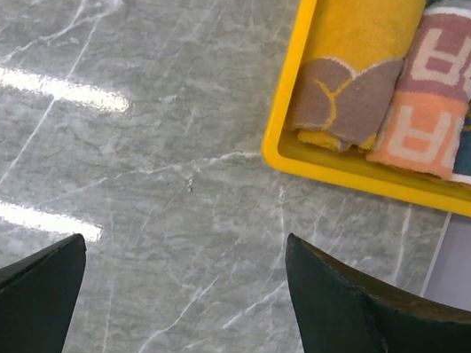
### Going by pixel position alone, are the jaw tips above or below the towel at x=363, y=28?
The jaw tips appear below the towel at x=363, y=28 in the picture.

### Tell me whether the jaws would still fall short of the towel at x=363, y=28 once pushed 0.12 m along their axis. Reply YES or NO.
YES

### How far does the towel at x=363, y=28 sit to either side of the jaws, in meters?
Just about 0.131 m right.

